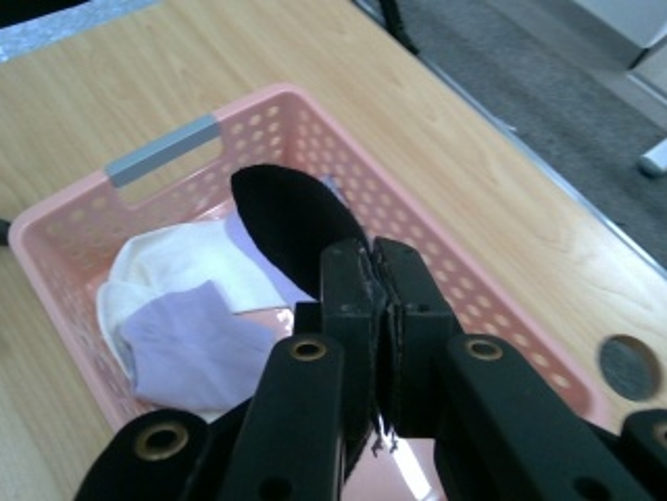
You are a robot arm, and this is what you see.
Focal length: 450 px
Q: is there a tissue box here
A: no
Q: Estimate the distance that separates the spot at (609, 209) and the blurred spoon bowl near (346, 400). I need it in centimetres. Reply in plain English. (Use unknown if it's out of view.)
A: unknown
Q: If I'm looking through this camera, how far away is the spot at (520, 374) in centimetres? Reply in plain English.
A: I'd estimate 6.6 centimetres.
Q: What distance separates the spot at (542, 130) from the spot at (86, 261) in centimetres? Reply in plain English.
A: Approximately 124.6 centimetres.
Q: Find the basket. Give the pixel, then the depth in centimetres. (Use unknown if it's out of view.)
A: (73, 224), 28.5 centimetres
